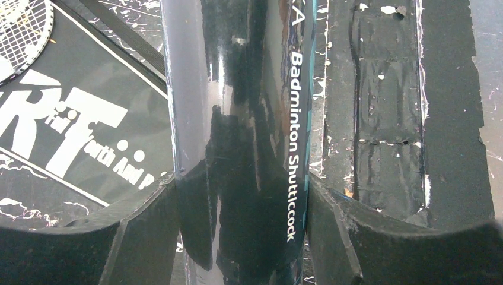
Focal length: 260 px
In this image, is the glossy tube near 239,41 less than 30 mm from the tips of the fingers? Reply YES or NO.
NO
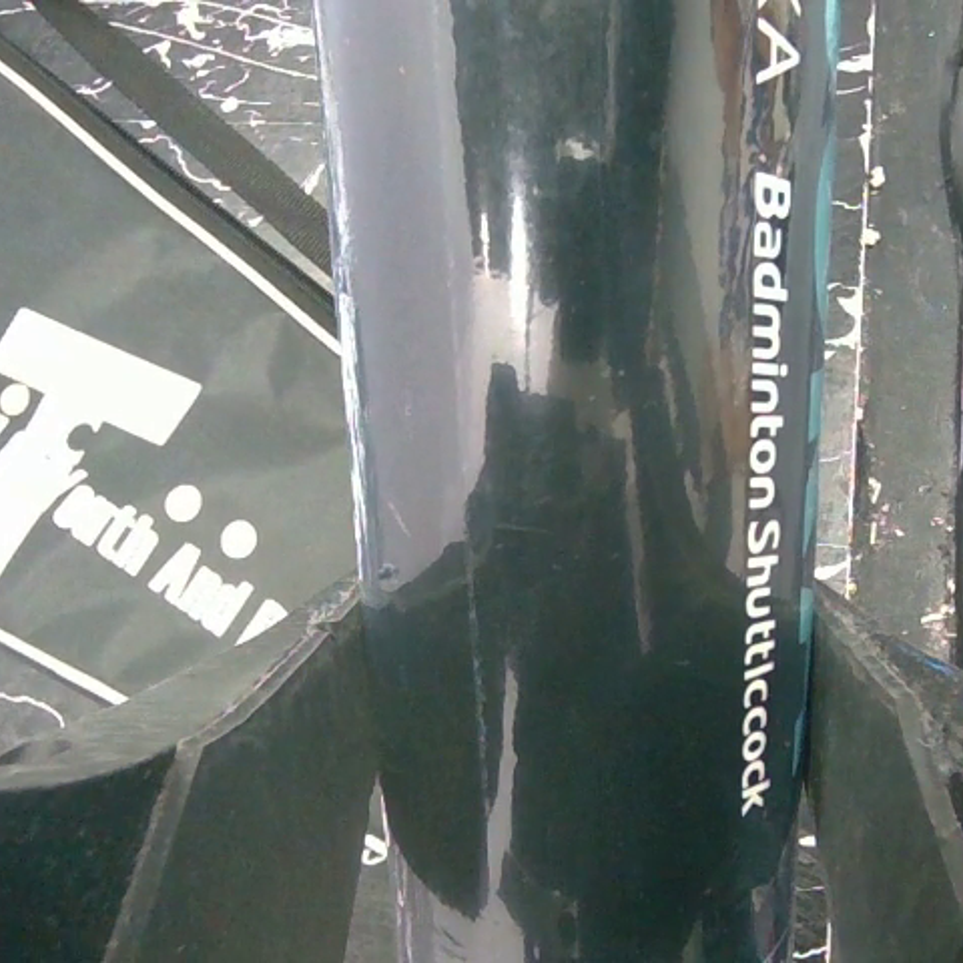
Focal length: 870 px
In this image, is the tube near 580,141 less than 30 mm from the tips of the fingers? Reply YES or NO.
NO
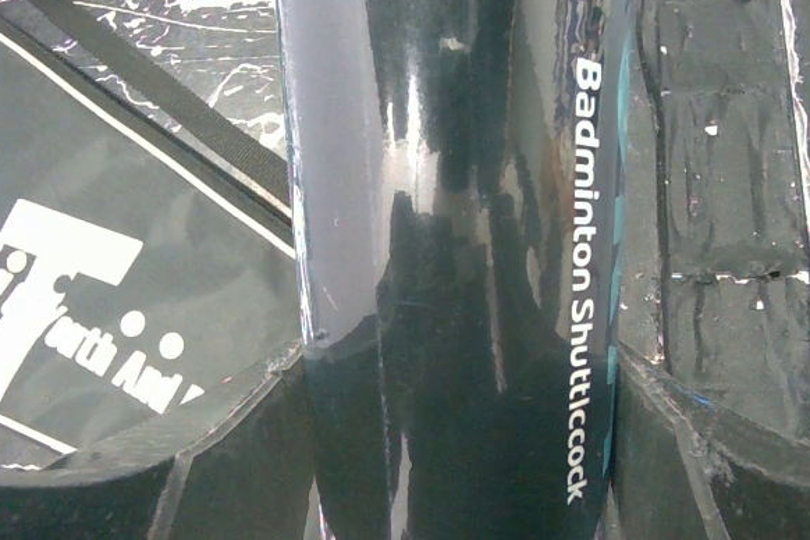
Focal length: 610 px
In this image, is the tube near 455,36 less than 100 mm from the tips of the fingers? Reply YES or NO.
YES
